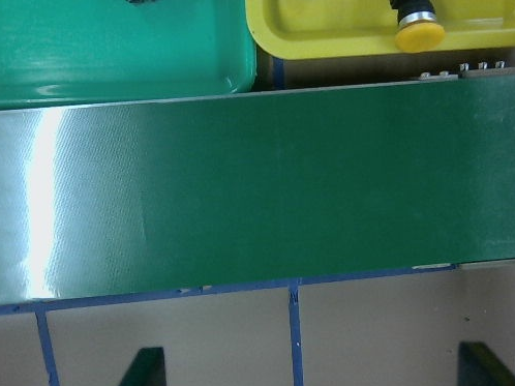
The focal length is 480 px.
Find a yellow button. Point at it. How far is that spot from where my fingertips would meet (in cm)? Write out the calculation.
Where the fingertips would meet: at (308, 355), depth: about 16.0 cm
Yellow button: at (421, 36), depth: about 37.4 cm
Ahead = object depth - fingertip depth = 37.4 - 16.0 = 21.4 cm
Right of the fingertips: about 10.4 cm
Down from the fingertips: about -17.1 cm
Distance = sqrt(ahead^2 + right^2 + down^2) = sqrt(21.4^2 + 10.4^2 + (-17.1)^2) = 29.3 cm
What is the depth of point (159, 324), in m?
0.470
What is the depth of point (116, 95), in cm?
40.3
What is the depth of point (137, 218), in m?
0.376
